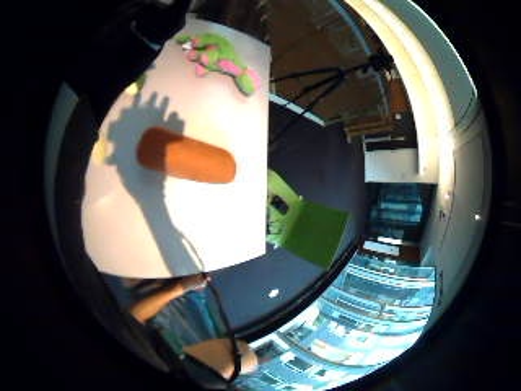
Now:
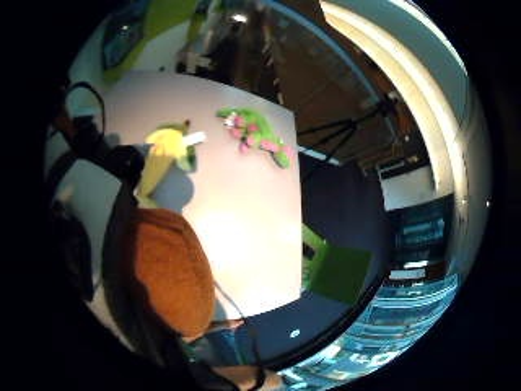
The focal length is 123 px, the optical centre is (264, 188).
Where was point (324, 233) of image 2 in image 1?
[300, 191]
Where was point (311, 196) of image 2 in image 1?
[290, 152]
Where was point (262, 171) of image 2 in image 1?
[220, 94]
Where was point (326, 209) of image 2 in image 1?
[305, 167]
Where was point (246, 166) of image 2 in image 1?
[200, 88]
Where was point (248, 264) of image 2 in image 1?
[194, 204]
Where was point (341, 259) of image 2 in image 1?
[315, 216]
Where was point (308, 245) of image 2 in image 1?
[281, 197]
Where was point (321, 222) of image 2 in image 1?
[298, 180]
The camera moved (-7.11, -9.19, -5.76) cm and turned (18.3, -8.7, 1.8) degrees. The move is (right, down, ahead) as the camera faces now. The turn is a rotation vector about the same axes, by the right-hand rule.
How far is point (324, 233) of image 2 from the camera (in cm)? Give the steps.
Same point in image 1: (300, 191)
Lens distortion: too large to triangulate
Estimated depth ≈ 152.6 cm
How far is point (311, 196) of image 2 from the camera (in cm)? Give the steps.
Same point in image 1: (290, 152)
Lens distortion: small
Corrected for the turn = (290, 152) rotated by (-18.3, 8.7, -1.8) degrees = (308, 191)
Shift in y = 191 - 196 = -5 px, too small to triangulate
Estimated depth ≈ 156.1 cm
